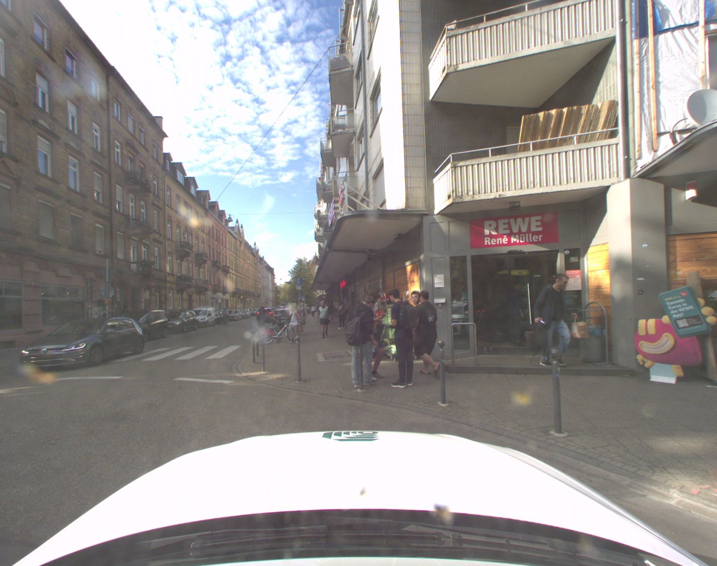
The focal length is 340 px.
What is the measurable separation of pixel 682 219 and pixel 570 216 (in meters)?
1.80

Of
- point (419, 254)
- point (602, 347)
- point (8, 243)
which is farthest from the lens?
point (8, 243)

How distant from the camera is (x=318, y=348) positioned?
1203 centimetres

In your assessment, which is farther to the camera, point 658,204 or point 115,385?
point 115,385

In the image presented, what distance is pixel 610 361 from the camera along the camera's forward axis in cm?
671

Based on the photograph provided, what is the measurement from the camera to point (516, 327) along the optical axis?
367 inches

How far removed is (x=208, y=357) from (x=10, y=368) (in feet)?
19.3

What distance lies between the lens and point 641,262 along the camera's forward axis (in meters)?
6.24

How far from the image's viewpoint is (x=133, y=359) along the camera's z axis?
1072 cm

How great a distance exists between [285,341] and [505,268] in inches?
384

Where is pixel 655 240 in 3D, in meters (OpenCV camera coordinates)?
(5.16, -0.72, 6.21)

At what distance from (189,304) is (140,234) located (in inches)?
577

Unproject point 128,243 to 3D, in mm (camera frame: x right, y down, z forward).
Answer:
(-17795, -2935, 25709)

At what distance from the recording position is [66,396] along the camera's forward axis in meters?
6.07

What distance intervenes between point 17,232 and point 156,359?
11635mm

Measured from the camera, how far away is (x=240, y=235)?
2885 inches

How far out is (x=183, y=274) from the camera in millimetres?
37537

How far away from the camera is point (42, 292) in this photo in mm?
16919

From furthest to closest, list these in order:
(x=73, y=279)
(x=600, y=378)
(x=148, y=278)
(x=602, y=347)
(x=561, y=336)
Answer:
(x=148, y=278) > (x=73, y=279) > (x=602, y=347) > (x=561, y=336) > (x=600, y=378)

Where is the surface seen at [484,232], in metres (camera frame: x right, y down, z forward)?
(2.87, -1.14, 8.05)

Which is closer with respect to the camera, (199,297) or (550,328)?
(550,328)

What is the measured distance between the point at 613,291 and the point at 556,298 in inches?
39.2

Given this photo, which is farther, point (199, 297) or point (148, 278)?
point (199, 297)
